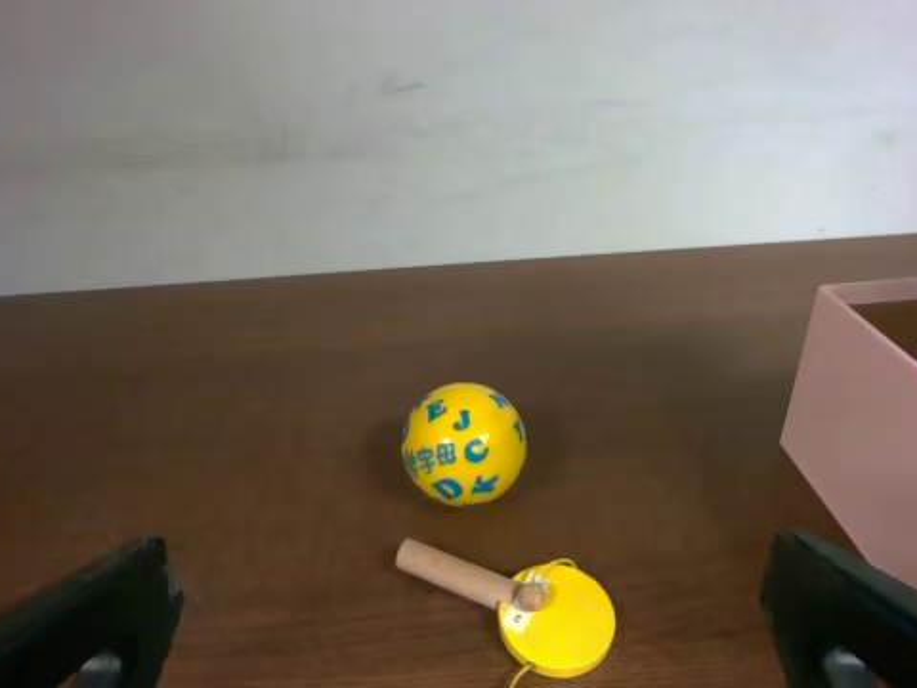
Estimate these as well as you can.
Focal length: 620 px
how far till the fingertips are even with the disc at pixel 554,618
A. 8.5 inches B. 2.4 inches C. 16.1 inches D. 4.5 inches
D
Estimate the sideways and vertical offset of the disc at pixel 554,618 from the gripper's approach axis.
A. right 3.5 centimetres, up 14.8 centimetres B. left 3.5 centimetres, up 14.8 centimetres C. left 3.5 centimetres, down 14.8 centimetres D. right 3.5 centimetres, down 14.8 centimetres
D
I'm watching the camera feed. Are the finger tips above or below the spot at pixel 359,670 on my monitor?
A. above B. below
A
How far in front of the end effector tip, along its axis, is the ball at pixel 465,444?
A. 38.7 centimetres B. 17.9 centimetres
B
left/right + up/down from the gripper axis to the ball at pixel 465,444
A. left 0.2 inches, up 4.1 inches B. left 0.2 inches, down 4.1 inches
B
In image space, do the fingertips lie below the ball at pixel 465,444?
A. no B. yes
B
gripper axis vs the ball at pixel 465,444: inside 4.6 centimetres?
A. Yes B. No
B
